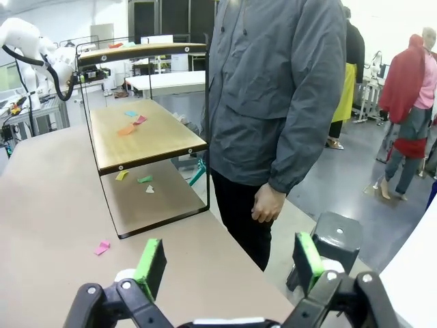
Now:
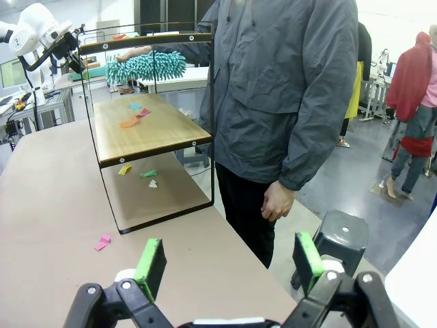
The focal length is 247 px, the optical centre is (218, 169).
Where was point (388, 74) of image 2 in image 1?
[381, 76]
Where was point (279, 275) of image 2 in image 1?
[275, 276]
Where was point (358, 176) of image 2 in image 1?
[352, 178]
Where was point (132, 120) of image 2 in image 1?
[129, 128]
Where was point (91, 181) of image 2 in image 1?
[90, 187]
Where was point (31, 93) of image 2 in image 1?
[26, 98]
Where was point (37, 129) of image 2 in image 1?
[32, 133]
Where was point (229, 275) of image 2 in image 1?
[226, 277]
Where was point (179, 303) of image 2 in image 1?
[178, 304]
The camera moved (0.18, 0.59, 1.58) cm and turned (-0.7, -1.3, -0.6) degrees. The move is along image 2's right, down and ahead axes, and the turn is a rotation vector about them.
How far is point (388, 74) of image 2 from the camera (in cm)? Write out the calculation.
Match in image 1: (381, 76)
Lens distortion: too large to triangulate
Depth ≈ 370.2 cm
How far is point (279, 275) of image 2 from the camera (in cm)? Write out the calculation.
Match in image 1: (275, 276)
Lens distortion: too large to triangulate
Depth ≈ 125.0 cm
